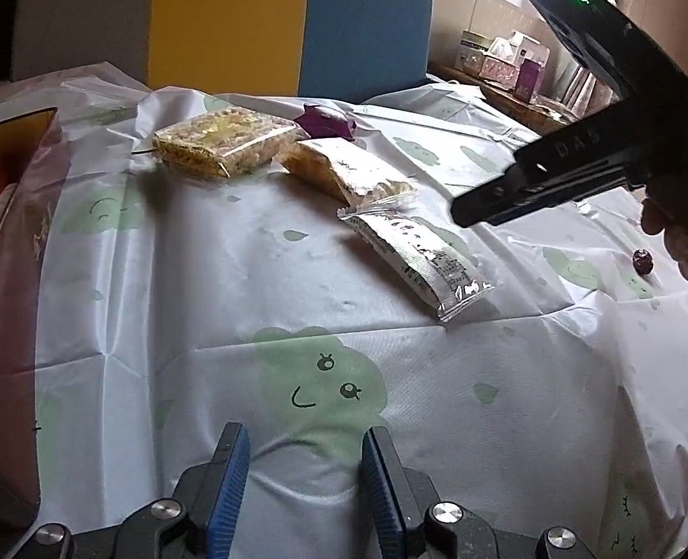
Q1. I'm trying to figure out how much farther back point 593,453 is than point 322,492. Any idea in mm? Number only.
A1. 34

